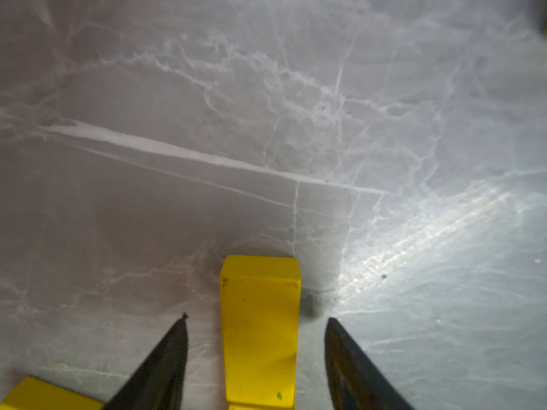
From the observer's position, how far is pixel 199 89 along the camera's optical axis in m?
0.08

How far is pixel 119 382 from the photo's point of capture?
0.12 metres

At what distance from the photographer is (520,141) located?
8.3 centimetres

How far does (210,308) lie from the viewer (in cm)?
10.6

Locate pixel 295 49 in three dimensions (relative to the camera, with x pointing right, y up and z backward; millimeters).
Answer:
(7, 48, -76)

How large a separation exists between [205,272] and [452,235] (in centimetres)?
10.0

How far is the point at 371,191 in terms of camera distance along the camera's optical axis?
8.9cm

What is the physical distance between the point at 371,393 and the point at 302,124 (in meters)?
0.08

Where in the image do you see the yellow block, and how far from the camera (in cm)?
[259,329], 9.0 cm

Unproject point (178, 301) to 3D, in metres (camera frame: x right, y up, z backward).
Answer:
(-0.045, -0.042, -0.105)

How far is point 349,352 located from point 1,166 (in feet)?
0.50

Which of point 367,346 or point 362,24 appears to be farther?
point 367,346

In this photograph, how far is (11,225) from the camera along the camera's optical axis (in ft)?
0.31

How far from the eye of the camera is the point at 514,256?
0.311 feet

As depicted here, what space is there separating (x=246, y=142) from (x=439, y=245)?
3.28 inches

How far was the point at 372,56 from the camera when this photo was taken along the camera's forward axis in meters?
0.08

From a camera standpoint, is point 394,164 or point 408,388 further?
point 408,388

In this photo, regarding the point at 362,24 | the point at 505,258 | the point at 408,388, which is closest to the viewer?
the point at 362,24
